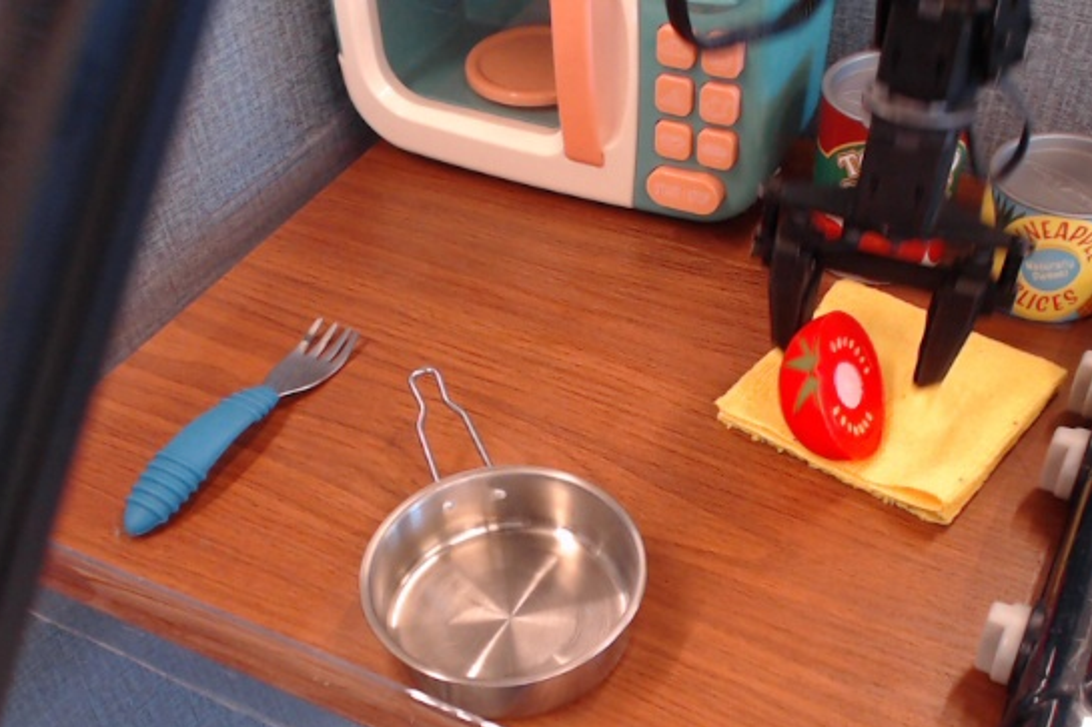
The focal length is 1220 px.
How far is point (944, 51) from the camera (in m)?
0.405
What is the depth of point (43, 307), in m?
0.164
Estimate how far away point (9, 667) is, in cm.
18.4
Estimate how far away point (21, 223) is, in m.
0.156
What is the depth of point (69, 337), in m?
0.169
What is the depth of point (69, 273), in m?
0.165
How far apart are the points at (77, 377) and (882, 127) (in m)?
0.326
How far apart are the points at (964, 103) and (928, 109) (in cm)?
1.7
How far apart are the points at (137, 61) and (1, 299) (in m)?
0.036
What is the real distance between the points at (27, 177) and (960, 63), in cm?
33.1
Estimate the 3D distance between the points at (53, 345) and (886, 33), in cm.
32.8
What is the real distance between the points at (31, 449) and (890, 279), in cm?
35.8
